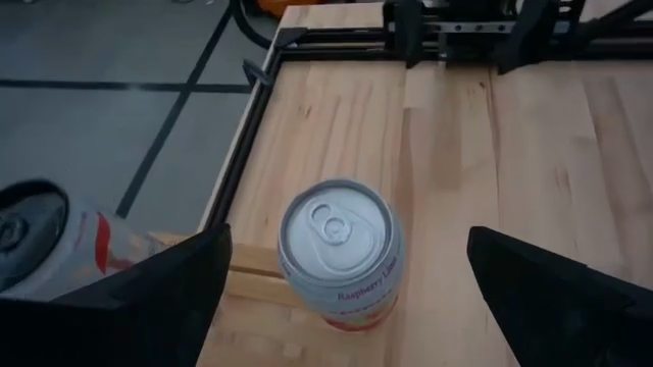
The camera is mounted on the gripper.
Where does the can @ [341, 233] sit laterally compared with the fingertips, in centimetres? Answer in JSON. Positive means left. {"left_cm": 0.4}
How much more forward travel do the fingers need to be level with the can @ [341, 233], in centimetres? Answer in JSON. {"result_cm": 3.9}
